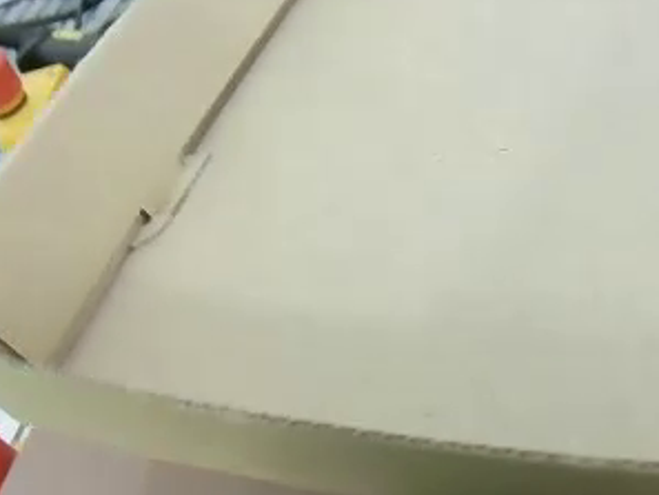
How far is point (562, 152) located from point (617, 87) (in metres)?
0.020

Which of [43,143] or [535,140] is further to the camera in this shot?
[43,143]

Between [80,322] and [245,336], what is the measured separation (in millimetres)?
55

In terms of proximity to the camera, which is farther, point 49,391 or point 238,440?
point 49,391

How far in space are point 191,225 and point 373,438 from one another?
0.367 feet

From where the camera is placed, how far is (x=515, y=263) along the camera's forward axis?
0.145 metres

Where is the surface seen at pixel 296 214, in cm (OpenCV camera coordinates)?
(-0.8, -0.8, 18.9)

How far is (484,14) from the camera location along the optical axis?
207 millimetres

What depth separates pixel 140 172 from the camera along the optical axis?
8.57 inches

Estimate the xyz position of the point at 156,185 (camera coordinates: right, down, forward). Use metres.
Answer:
(-0.049, -0.017, 0.221)

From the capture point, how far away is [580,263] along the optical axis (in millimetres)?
137

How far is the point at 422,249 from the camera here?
6.29 inches

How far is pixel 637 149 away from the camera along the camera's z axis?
147 millimetres

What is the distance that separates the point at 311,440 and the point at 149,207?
0.388 feet

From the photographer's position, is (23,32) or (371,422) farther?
(23,32)

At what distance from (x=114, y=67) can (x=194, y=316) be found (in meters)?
0.077

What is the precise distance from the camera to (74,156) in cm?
20.0

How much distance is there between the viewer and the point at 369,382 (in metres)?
0.144

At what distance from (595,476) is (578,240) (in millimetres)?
55

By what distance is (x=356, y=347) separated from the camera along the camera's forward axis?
5.96 inches

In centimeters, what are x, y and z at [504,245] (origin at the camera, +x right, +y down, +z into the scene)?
(3.3, 0.0, 14.9)

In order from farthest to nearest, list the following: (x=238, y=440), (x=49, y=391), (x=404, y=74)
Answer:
(x=404, y=74) > (x=49, y=391) > (x=238, y=440)

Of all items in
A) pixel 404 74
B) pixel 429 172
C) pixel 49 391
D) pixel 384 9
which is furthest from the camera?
pixel 384 9
